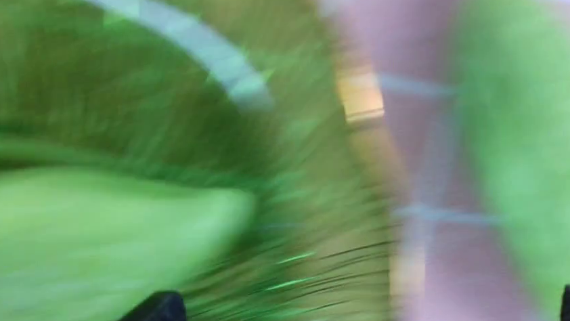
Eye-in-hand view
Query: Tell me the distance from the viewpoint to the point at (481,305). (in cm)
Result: 25
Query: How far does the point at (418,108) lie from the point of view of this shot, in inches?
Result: 10
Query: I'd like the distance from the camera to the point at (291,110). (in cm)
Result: 21
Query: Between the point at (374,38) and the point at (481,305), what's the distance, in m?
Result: 0.12
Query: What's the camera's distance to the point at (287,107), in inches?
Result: 8
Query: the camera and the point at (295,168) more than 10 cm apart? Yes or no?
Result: yes
